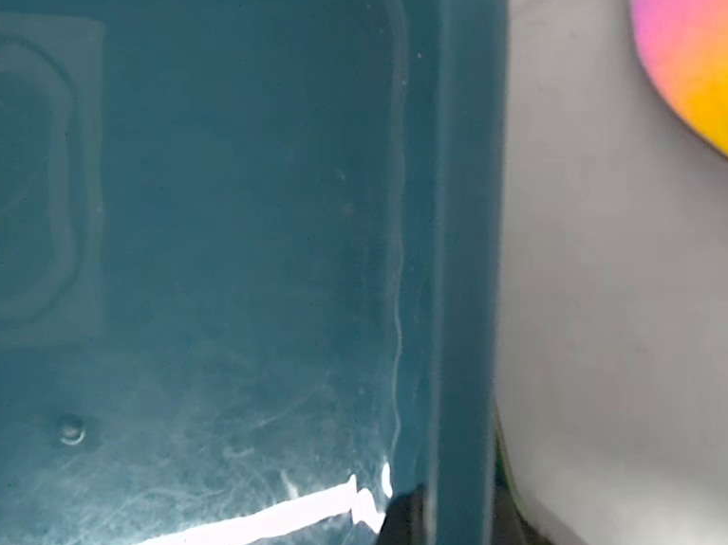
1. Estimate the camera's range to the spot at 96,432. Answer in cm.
13.4 cm
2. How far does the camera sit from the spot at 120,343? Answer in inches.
5.1 in
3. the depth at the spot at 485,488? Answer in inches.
2.7 in
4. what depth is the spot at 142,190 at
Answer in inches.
4.7 in
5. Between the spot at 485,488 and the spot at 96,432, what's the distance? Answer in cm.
9.0 cm
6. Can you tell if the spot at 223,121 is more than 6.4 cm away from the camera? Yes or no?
Yes
